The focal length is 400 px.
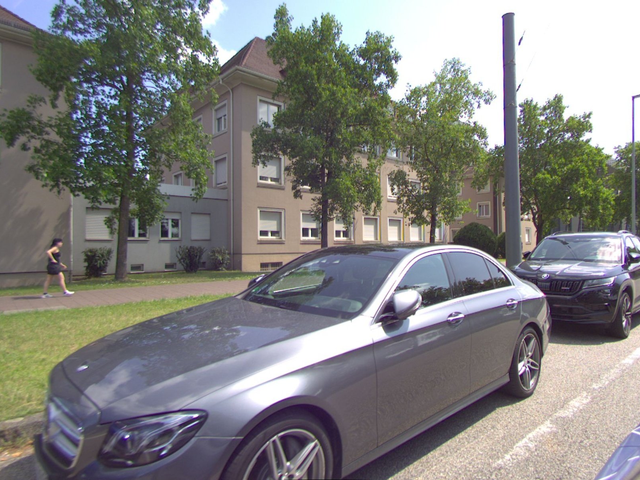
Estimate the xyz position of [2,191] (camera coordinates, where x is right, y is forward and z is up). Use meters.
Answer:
(-12.74, 16.09, 1.87)

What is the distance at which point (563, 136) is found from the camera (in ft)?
141

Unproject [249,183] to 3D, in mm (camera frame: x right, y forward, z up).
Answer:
(-4505, 25354, 3453)

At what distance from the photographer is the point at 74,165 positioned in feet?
45.0

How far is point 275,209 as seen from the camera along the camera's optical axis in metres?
26.7

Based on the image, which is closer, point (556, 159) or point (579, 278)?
point (579, 278)

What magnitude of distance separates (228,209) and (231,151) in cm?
368

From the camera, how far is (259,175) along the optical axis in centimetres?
2585

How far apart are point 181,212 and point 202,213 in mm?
1393

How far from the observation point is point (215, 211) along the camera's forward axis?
25782 mm

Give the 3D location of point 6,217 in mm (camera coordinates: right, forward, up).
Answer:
(-12649, 16175, 857)

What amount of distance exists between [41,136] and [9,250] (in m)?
4.74

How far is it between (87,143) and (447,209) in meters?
21.6

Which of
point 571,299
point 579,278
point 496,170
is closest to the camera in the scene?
point 571,299

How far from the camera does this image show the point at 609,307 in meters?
5.85

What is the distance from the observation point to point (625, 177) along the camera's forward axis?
62.3m

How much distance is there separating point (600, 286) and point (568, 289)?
412 millimetres

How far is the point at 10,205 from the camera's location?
16.3 meters

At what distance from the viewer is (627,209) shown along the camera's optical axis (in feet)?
205

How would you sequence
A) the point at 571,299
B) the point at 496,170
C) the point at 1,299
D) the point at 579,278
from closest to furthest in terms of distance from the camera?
1. the point at 571,299
2. the point at 579,278
3. the point at 1,299
4. the point at 496,170

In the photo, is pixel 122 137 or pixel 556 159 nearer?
pixel 122 137

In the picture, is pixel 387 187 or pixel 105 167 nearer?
pixel 105 167

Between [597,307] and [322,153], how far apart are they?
49.0 ft
